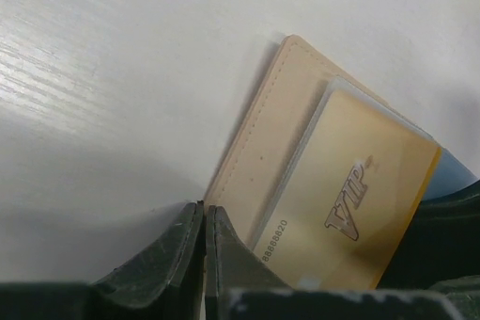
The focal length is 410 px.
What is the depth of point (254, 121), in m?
0.161
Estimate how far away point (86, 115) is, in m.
0.131
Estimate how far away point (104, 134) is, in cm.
13.4
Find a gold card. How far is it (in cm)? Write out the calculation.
Location: (363, 161)
Edge pixels: (287, 168), (406, 228)
Span in the image = sqrt((406 - 287)^2 + (228 - 168)^2) = 133 px
Physical span ≈ 5.7 cm
Distance from the camera = focal length * physical span / span in the image = 410 * 5.7 / 133 = 17.6 cm
